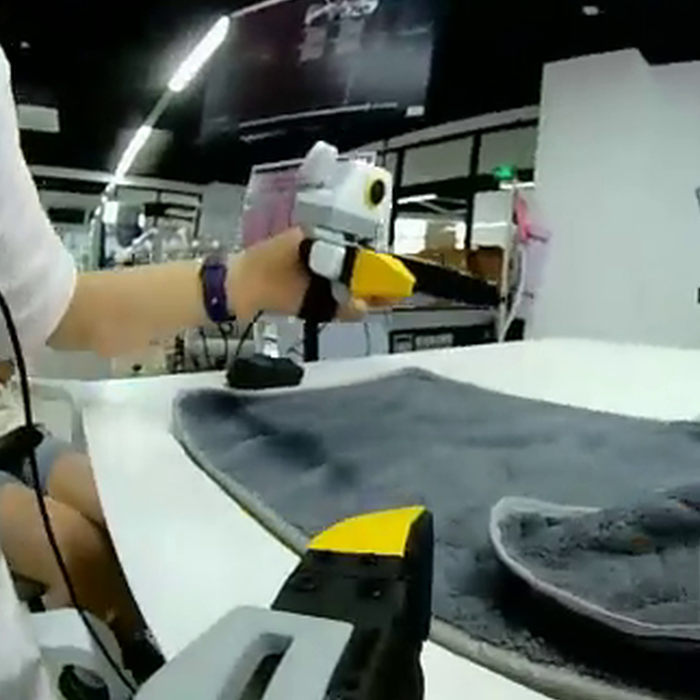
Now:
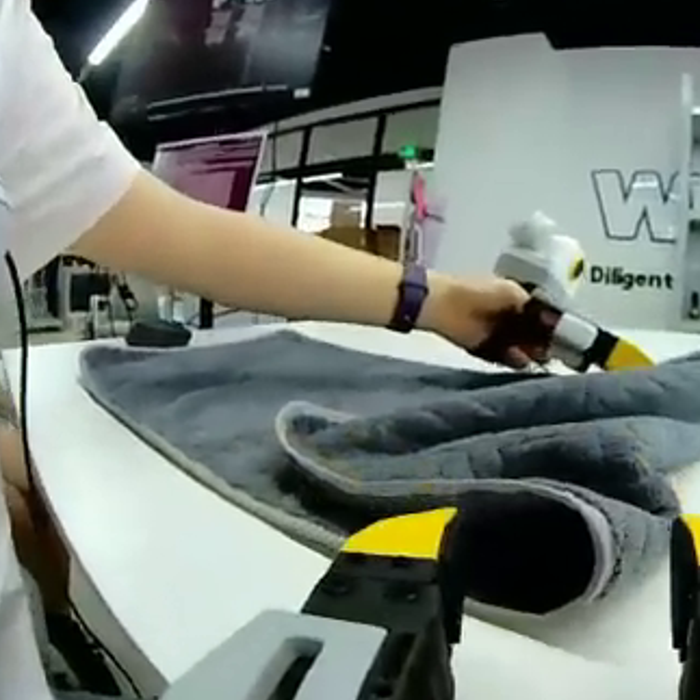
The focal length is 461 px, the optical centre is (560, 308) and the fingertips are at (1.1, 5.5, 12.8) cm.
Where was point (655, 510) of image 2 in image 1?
out of view
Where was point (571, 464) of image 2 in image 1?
out of view
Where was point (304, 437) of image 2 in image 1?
[519, 542]
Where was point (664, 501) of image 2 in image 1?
out of view
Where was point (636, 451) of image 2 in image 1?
out of view
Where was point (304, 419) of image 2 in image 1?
[516, 518]
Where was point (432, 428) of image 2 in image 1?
[682, 520]
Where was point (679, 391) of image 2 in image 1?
out of view
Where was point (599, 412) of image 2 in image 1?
out of view
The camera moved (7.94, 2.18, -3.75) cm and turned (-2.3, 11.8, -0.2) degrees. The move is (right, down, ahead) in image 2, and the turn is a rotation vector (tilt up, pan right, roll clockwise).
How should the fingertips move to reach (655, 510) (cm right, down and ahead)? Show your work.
In image 1: out of view, so can't triangulate
Depth ≈ 17.5 cm
Right of the camera ≈ 3.9 cm
Down from the camera ≈ 8.4 cm
From the fingertips = (right, down, depth) − fingertips = (3.9, 8.4, 17.5) − (1.1, 5.5, 12.8) = (2.8, 2.9, 4.7) cm
Between the fingers? no
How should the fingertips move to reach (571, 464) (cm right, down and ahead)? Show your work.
In image 1: out of view, so can't triangulate
Depth ≈ 18.7 cm
Right of the camera ≈ 0.5 cm
Down from the camera ≈ 6.6 cm
From the fingertips = (right, down, depth) − fingertips = (0.5, 6.6, 18.7) − (1.1, 5.5, 12.8) = (-0.6, 1.1, 5.9) cm
Between the fingers? no
